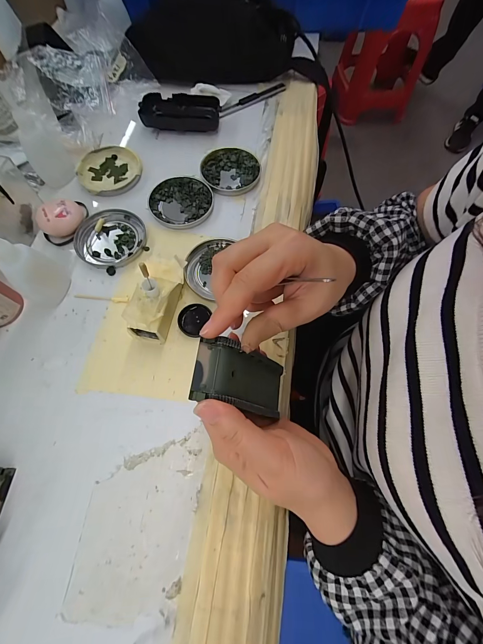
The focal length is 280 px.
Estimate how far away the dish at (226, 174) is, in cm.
37.2
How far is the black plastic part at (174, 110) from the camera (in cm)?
40.1
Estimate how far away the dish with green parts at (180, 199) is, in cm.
35.0
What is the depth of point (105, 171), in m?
0.364
